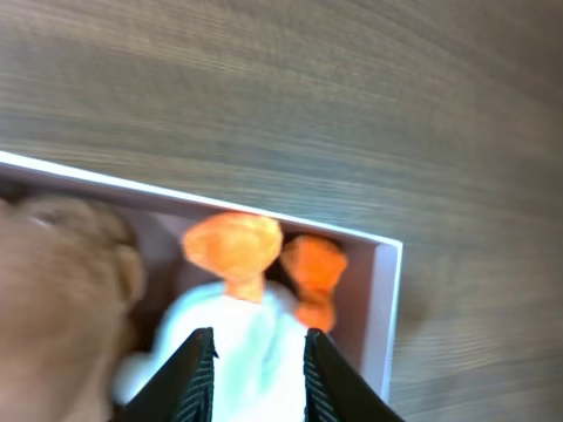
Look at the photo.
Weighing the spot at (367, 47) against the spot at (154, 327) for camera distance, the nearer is the spot at (154, 327).
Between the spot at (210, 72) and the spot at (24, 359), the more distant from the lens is the spot at (210, 72).
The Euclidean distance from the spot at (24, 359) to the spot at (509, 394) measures 16.1 inches.
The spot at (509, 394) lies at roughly 14.3 inches from the camera.
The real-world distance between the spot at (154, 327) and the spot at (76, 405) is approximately 3.4 inches.
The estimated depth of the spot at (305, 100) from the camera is 9.9 inches.
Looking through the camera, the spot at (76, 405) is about 4.4 inches away.
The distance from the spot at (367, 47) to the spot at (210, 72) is 5.1 inches.
